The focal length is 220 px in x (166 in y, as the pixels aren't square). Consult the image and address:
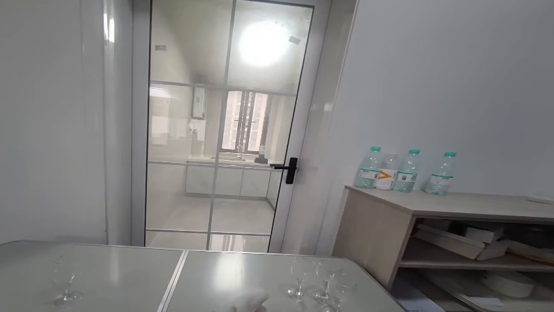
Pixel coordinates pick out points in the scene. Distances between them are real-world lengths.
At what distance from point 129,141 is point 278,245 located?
1.042 meters

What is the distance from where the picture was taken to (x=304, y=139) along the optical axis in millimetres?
1087

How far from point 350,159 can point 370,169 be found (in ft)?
0.291

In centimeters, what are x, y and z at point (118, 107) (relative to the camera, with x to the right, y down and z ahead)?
(-69.5, -28.6, 87.5)

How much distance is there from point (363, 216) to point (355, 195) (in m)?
0.105

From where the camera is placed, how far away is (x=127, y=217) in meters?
0.965

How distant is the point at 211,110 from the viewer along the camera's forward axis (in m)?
3.102

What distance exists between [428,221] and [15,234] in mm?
1717

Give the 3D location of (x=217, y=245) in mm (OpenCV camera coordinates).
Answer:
(-1103, 2225, 3732)

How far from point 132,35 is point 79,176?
0.780 m

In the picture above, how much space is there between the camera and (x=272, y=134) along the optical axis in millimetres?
3657

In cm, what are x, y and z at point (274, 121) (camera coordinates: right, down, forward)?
(-6.8, -71.1, 358.5)

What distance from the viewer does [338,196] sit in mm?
959

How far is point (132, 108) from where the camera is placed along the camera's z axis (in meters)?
0.907

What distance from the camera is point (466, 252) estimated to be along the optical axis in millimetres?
817

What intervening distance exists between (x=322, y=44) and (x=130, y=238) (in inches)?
59.65

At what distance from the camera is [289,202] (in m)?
1.130

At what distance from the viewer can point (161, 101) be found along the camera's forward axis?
110.79 inches
